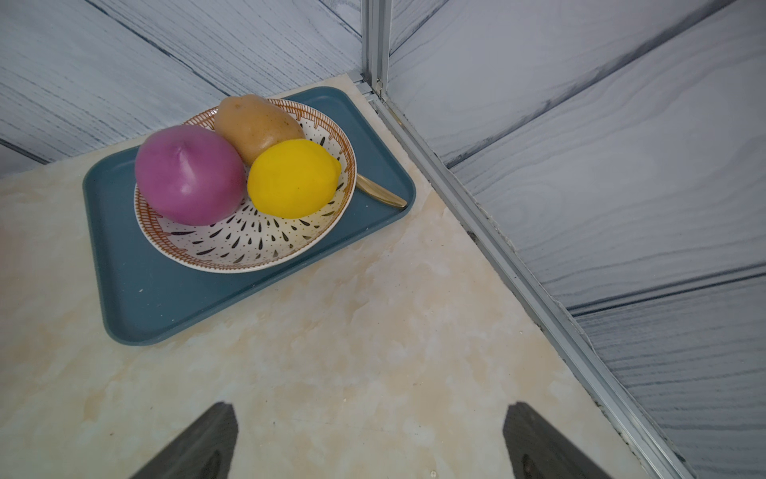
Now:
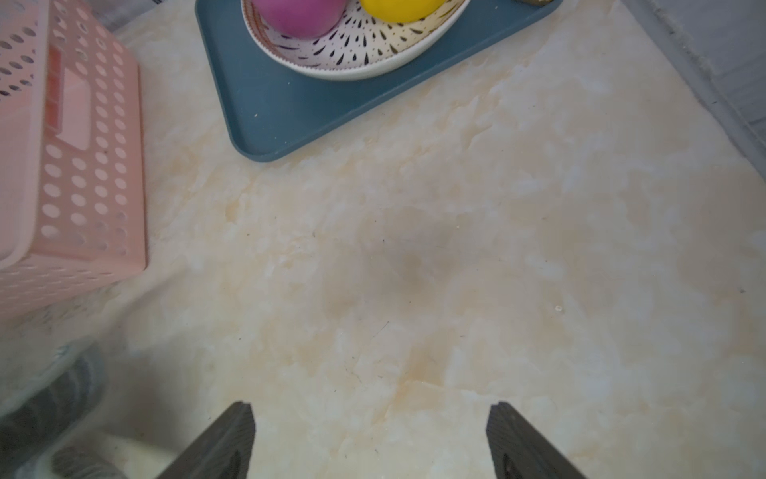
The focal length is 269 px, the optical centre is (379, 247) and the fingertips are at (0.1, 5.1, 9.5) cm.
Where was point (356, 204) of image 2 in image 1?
[247, 383]
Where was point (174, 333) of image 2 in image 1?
out of view
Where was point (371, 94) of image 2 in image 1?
[266, 274]
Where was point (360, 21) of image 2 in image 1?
[256, 209]
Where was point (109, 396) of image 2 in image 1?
out of view
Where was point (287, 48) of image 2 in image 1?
[181, 234]
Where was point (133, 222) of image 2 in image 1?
out of view
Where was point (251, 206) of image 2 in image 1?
[120, 396]
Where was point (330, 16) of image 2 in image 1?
[228, 206]
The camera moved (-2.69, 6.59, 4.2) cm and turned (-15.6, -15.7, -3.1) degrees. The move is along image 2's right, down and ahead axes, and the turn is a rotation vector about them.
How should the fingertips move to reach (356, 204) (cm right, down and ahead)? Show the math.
Match in image 1: (247, 383)
Lens distortion: small, but non-square pixels can throw off triangulation
Depth: about 21.5 cm
Right of the camera = (x - centre x) * depth / focal length = (356 - 379) * 21.5 / 269 = -1.8 cm
Down from the camera = (y - centre y) * depth / focal length = (204 - 247) * 21.5 / 269 = -3.4 cm
From the fingertips = (right, down, depth) - fingertips = (-1.8, -3.4, 21.5) - (0.1, 5.1, 9.5) = (-1.9, -8.5, 12.0) cm
If I closed now, would that point be between the fingertips? no
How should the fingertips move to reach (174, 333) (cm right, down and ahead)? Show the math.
Match in image 1: out of view, so can't triangulate
Depth: about 22.3 cm
Right of the camera: about -17.1 cm
Down from the camera: about 6.6 cm
From the fingertips = (right, down, depth) - fingertips = (-17.1, 6.6, 22.3) - (0.1, 5.1, 9.5) = (-17.2, 1.5, 12.8) cm
If I closed now, would that point be between the fingertips? no
